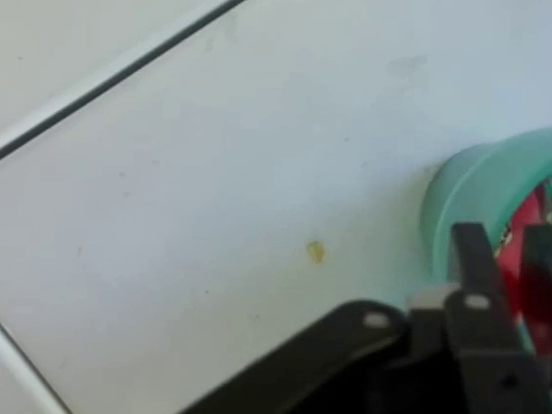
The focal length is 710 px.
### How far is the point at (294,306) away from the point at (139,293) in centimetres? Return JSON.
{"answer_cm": 6.9}

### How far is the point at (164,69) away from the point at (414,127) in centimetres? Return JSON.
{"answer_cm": 10.9}

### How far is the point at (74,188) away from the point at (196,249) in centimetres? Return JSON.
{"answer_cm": 5.7}

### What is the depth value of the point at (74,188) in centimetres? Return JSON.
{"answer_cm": 32.0}

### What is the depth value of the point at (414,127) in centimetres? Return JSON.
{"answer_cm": 30.8}

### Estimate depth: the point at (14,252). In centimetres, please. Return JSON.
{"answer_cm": 32.8}

